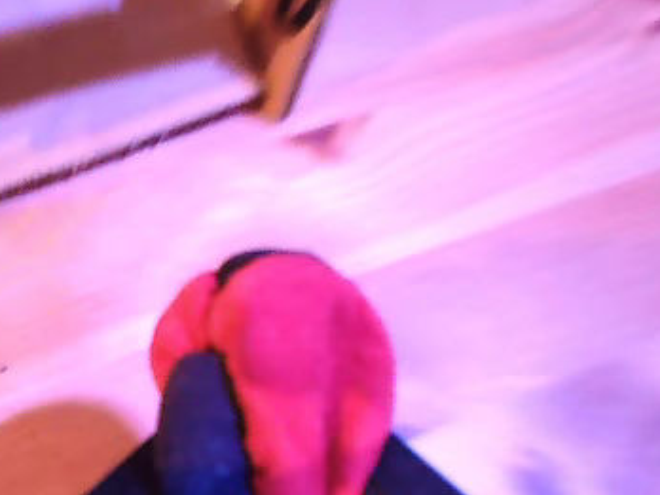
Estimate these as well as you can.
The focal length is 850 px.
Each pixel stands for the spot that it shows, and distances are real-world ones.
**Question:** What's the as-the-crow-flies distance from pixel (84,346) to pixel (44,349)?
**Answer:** 0.010 m

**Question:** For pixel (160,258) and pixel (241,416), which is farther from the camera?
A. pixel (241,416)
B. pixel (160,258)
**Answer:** B

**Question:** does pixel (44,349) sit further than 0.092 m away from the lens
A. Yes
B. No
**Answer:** A

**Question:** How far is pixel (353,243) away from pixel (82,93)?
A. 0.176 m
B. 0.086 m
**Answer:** B

